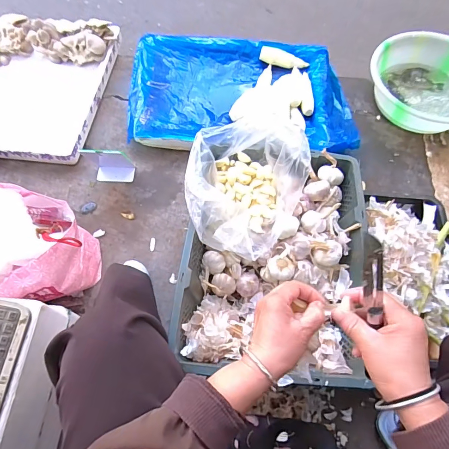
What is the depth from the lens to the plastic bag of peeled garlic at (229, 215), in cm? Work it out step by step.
Opposite edges: (248, 119), (248, 261)
Actual span across the view: about 27.6 cm
Span in the image = 261 - 119 = 142 px
Focal length: about 340 px
Distance from the camera = focal length * actual span / span in the image = 340 * 27.6 / 142 = 66.1 cm
